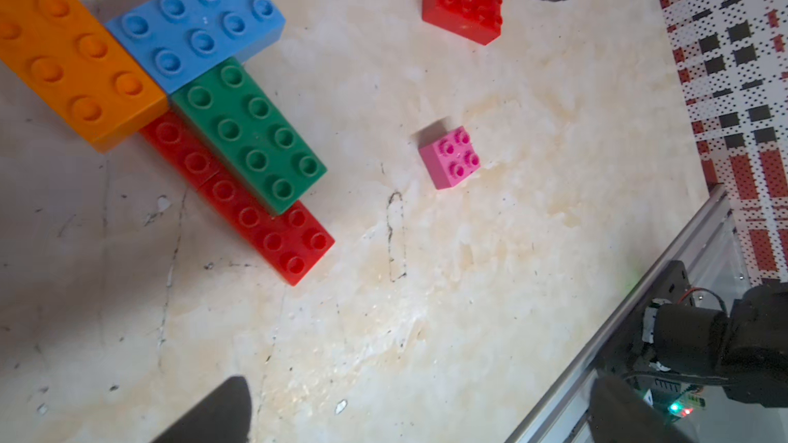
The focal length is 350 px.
(1) If you stood in front of the camera, facing it, which way, left or right, would you turn your head to look straight at the green brick at pixel (222, 103)?
Solution: right
(2) Which side edge of the image is the green brick at pixel (222, 103) not close to, left or right?
Solution: right
(3) The orange brick at pixel (59, 70) would fall on which page of a book spread, right or left, if the image is printed as-is?
Solution: left
(4) To lose sight of the blue brick at pixel (219, 18) as quickly as possible by panning, which way should the camera go, right or left?
Solution: right
(5) Which way, right or left, should the orange brick at pixel (59, 70) be pushed, as seen from the camera, to bring it to the middle of the picture?
Solution: right
